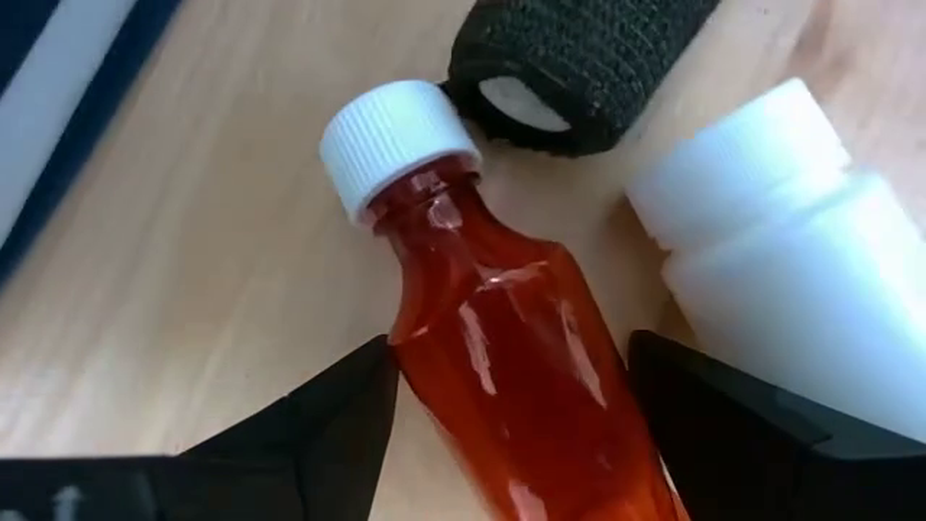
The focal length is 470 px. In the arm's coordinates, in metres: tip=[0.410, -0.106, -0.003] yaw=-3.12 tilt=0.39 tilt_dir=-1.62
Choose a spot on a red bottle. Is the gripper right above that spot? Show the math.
Red bottle: pixel (512, 368)
Where the gripper would land: (510, 347)
Offset right in the image ≈ -0.003 m
Offset up in the image ≈ 0.001 m
Image right, in the arm's axes = (cos(yaw), sin(yaw)) = (cos(-3.12), sin(-3.12)) = (-1.000, -0.022)
Image up, in the arm's axes = (-sin(yaw), cos(yaw)) = (0.022, -1.000)
Move = offset right * image right + offset up * image up = -0.003 * (-1.000, -0.022) + 0.001 * (0.022, -1.000) = (0.003, -0.001) m
Goal = tip + move = (0.410, -0.106) + (0.003, -0.001) = (0.413, -0.107) m
Distance to move = sqrt(0.003^2 + (-0.001)^2) = 0.003 m
Lined up (within 0.02 m)? 0.003 < 0.02, so yes
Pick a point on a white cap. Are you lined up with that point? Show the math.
White cap: pixel (397, 129)
Where the gripper would land: (510, 347)
Offset right in the image ≈ -0.022 m
Offset up in the image ≈ 0.042 m
Image right, in the arm's axes = (cos(yaw), sin(yaw)) = (cos(-3.12), sin(-3.12)) = (-1.000, -0.022)
Image up, in the arm's axes = (-sin(yaw), cos(yaw)) = (0.022, -1.000)
Move = offset right * image right + offset up * image up = -0.022 * (-1.000, -0.022) + 0.042 * (0.022, -1.000) = (0.023, -0.042) m
Goal = tip + move = (0.410, -0.106) + (0.023, -0.042) = (0.433, -0.148) m
Distance to move = sqrt(0.023^2 + (-0.042)^2) = 0.048 m
Lined up (within 0.02 m)? 0.048 >= 0.02, so no
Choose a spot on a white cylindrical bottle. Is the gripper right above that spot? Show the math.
White cylindrical bottle: pixel (786, 230)
Where the gripper would land: (510, 347)
Offset right in the image ≈ 0.043 m
Offset up in the image ≈ 0.023 m
Image right, in the arm's axes = (cos(yaw), sin(yaw)) = (cos(-3.12), sin(-3.12)) = (-1.000, -0.022)
Image up, in the arm's axes = (-sin(yaw), cos(yaw)) = (0.022, -1.000)
Move = offset right * image right + offset up * image up = 0.043 * (-1.000, -0.022) + 0.023 * (0.022, -1.000) = (-0.042, -0.024) m
Goal = tip + move = (0.410, -0.106) + (-0.042, -0.024) = (0.368, -0.130) m
Distance to move = sqrt((-0.042)^2 + (-0.024)^2) = 0.048 m
Lined up (within 0.02 m)? 0.048 >= 0.02, so no
